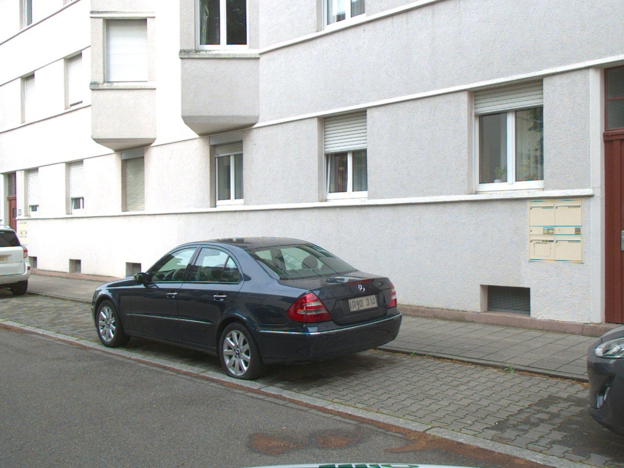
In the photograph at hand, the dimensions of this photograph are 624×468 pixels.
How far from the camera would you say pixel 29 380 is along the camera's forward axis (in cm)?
695

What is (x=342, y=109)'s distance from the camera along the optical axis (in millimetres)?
11206

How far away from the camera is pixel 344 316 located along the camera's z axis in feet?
21.2

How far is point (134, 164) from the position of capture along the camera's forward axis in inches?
659

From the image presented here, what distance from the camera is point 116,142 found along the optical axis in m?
15.8

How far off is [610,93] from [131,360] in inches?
276

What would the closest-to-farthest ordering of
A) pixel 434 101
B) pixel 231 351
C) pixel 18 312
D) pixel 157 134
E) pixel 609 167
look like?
pixel 231 351, pixel 609 167, pixel 434 101, pixel 18 312, pixel 157 134

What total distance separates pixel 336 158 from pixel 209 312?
571cm

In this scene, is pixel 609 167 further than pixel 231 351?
Yes

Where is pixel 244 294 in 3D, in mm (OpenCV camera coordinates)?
(-726, 618, 6812)

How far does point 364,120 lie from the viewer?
11.1m

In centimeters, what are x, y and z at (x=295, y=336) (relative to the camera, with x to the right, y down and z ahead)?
(-17, 97, 625)

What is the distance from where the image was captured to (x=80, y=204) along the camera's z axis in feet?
64.3

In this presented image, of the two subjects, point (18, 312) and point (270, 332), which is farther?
point (18, 312)

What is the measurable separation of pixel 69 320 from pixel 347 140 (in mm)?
5911

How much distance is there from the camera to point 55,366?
7626 millimetres

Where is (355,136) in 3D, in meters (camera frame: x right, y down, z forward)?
(0.77, -1.67, 11.22)

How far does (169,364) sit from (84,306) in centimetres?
682

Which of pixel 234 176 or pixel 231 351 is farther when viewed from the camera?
pixel 234 176

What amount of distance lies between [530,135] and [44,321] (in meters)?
8.88

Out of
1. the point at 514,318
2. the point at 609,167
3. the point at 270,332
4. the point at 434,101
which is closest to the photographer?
the point at 270,332

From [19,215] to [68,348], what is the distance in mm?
14755

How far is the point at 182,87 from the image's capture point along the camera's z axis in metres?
12.9
